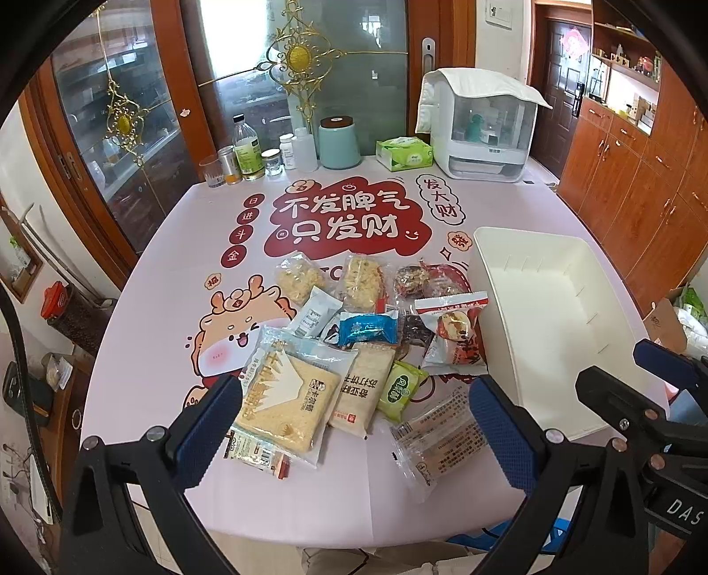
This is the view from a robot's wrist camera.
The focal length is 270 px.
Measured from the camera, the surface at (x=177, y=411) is 12.2 in away.
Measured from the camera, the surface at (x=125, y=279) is 41.0 in away.
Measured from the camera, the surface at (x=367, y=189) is 23.5 in away.
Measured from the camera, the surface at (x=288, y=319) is 15.5 in away.
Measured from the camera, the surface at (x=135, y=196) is 44.8 in away.
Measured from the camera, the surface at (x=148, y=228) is 50.1 in away.
